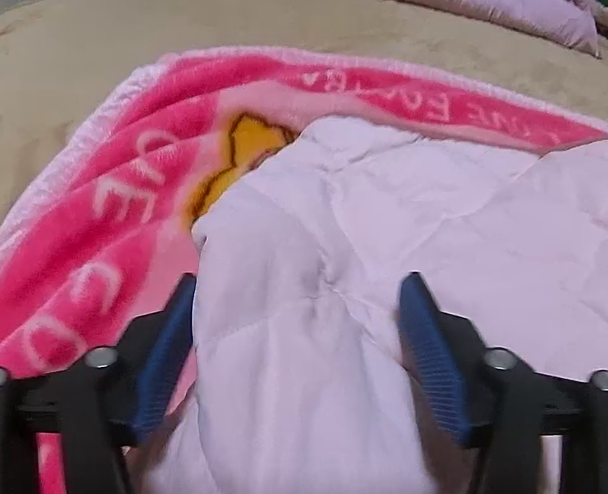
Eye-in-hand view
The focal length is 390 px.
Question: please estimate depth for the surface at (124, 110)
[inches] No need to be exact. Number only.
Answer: 13

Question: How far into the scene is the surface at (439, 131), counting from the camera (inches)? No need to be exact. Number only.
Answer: 14

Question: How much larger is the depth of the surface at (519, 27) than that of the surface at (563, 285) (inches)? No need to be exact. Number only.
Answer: 25

